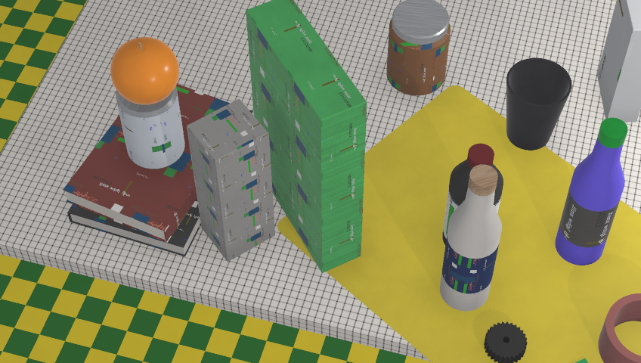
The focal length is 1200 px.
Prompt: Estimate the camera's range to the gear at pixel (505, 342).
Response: ~1.40 m.

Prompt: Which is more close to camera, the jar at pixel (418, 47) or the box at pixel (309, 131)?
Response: The box.

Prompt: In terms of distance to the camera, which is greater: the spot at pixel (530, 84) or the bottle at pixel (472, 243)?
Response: The spot at pixel (530, 84).

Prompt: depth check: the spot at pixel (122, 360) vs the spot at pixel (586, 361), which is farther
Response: The spot at pixel (122, 360).

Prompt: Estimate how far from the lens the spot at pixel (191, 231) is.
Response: ~1.50 m.

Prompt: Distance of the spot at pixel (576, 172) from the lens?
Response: ~1.39 m.

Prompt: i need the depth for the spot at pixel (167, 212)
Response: ~1.48 m.

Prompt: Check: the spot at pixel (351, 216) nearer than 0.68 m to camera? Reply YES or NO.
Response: NO.

